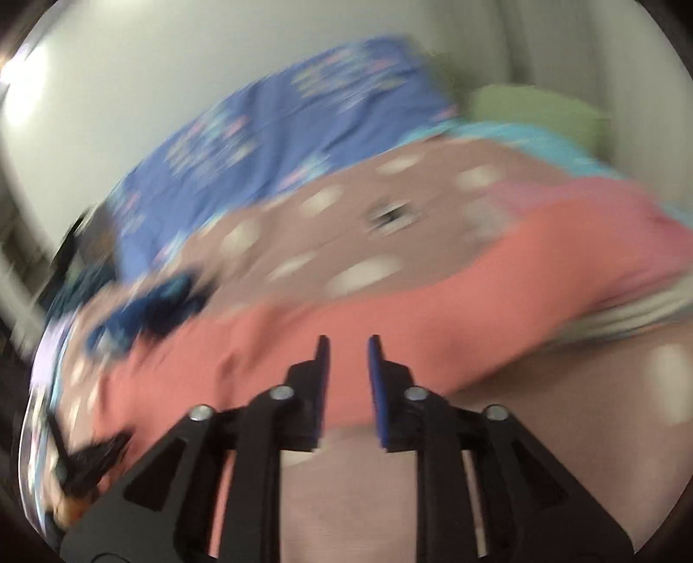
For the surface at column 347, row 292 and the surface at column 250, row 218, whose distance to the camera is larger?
The surface at column 250, row 218 is the farther one.
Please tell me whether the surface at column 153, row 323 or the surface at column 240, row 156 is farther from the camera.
The surface at column 240, row 156 is more distant.
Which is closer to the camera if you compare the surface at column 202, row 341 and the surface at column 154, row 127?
Going with the surface at column 202, row 341.
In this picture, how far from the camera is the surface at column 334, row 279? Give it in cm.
The camera is 33.8 centimeters from the surface at column 334, row 279.
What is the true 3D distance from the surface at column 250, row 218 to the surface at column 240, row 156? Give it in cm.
That's roughly 42.8 centimeters.
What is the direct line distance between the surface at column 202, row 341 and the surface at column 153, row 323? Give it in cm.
Around 14.1 centimeters.
